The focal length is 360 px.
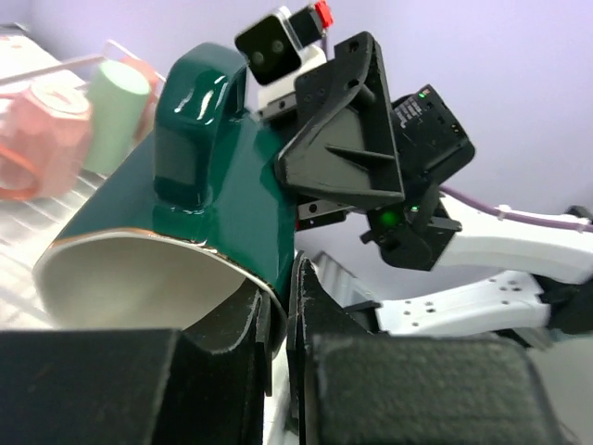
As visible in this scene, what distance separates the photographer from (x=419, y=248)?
0.32 m

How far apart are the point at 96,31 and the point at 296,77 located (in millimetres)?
647

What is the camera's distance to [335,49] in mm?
212

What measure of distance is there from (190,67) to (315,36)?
175mm

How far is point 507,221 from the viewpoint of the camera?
366mm

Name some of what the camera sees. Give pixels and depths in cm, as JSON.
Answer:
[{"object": "salmon cup", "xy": [37, 130], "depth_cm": 35.2}]

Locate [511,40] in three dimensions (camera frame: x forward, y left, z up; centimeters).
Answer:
(55.5, -32.6, 28.7)

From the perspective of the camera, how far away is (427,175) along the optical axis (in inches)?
11.51

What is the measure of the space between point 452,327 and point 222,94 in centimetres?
43.2

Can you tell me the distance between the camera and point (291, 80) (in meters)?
0.26

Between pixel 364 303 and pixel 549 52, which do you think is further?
pixel 549 52

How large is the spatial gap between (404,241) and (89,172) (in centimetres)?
47.1

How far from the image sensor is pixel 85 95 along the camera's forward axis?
44.1cm

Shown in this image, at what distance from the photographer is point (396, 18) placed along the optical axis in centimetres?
56.9

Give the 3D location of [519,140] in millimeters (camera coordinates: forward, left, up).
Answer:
(621, -377, 147)

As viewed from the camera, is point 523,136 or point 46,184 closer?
point 46,184

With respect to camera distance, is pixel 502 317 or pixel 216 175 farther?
pixel 502 317

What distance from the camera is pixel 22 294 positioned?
375 mm
